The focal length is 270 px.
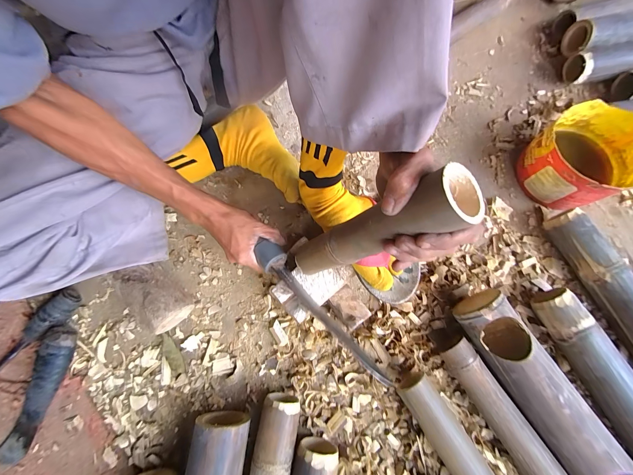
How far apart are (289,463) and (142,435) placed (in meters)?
0.231

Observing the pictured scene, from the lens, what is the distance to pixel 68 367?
0.424m

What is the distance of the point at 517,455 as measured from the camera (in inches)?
14.32

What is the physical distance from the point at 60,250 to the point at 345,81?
0.394 m

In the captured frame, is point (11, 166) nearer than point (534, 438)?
Yes

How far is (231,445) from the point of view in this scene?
0.360 m

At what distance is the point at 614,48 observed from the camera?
0.516 metres

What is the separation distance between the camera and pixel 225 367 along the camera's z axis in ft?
1.444

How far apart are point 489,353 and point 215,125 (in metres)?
0.554

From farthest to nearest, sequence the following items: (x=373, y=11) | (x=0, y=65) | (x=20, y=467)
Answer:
1. (x=20, y=467)
2. (x=0, y=65)
3. (x=373, y=11)

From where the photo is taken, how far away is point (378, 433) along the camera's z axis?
1.354 ft

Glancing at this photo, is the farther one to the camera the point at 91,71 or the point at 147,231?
the point at 147,231

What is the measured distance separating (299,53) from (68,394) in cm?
57.7

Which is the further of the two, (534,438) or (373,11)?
(534,438)

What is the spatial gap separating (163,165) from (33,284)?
8.40 inches

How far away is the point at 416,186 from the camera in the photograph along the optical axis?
0.684 feet

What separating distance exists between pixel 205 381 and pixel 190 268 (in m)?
0.186

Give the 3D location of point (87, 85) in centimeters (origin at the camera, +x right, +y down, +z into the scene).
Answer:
(-26.7, -17.8, 32.0)

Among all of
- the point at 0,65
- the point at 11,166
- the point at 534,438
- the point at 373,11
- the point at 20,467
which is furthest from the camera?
the point at 20,467

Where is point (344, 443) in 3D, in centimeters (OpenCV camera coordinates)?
(4.2, 30.4, 40.5)

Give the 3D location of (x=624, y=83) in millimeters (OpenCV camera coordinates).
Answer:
(586, -294, 521)

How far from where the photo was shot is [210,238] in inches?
19.55

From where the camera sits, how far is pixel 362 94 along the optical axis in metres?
0.207
